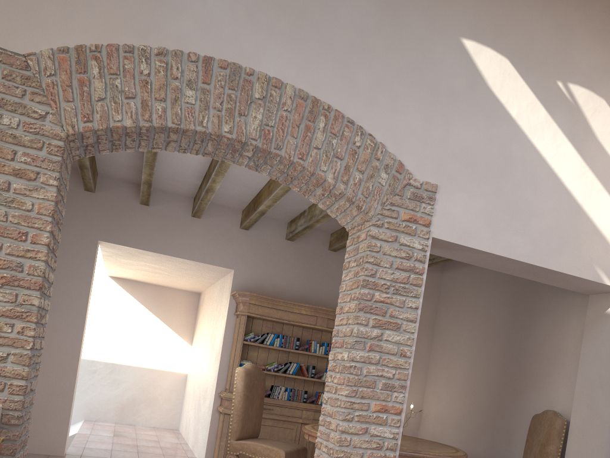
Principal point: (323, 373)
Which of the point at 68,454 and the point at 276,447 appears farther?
the point at 68,454

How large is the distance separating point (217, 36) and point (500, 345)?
3.95 m

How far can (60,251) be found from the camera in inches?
214

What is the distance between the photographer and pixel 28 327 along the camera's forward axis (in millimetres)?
2779

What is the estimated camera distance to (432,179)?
356 cm

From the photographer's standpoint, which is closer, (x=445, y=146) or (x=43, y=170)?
(x=43, y=170)

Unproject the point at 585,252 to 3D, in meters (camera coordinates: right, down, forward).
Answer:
(1.95, -0.90, 4.03)

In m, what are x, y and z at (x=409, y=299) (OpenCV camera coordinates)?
(0.56, -0.49, 3.53)

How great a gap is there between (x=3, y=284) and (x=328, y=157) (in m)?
1.94

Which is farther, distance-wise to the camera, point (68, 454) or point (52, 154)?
point (68, 454)

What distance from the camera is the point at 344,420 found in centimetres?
341

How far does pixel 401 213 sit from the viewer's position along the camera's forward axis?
348 cm

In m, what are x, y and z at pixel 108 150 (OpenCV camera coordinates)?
(-1.26, -1.31, 3.18)

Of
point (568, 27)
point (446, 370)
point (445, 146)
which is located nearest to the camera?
point (445, 146)

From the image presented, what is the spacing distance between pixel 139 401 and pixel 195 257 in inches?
138

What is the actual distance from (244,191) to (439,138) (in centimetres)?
237

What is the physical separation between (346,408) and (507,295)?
3079mm

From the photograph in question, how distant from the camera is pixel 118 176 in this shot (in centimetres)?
547

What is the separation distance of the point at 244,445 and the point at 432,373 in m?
3.01

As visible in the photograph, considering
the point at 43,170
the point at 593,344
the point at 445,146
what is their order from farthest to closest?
1. the point at 593,344
2. the point at 445,146
3. the point at 43,170

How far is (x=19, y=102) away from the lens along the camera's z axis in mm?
2714

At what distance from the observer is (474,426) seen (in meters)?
5.89

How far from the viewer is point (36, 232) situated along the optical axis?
2768 mm
